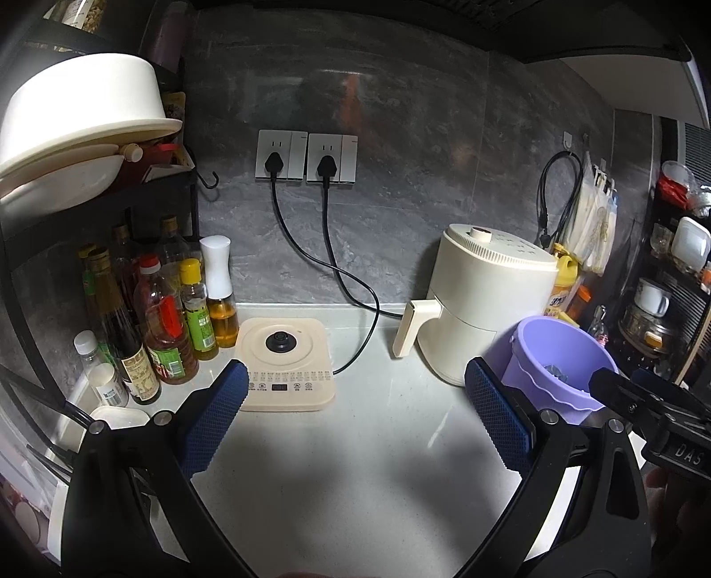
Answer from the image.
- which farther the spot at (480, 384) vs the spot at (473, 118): The spot at (473, 118)
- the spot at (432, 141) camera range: 0.46 metres
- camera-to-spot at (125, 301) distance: 0.33 metres
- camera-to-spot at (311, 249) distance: 0.52 metres
